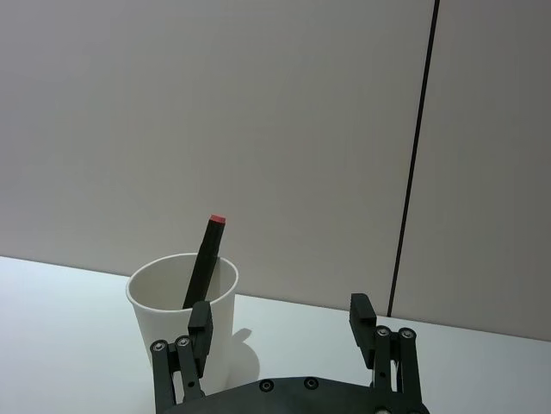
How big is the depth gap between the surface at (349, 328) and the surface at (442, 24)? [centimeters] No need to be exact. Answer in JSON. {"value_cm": 9}
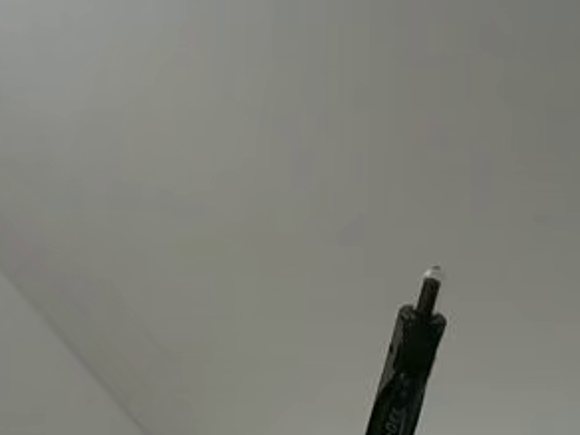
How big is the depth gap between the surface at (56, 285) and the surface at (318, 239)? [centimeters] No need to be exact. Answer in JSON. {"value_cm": 30}
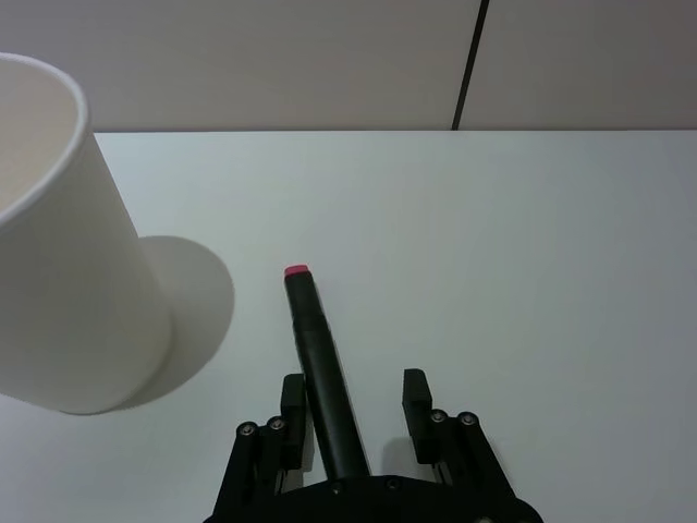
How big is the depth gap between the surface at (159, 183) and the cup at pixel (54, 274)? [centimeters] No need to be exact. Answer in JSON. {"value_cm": 14}
